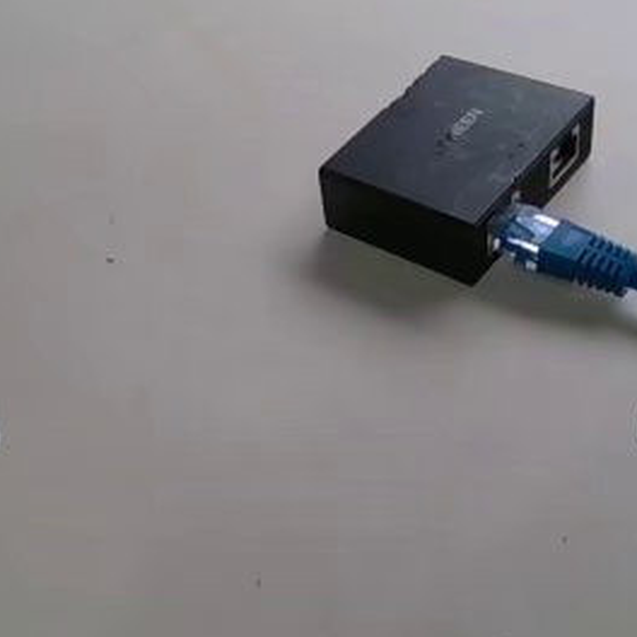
Give your best guess for how wide the small black box is. (Unit: cm) Number only.
5.8
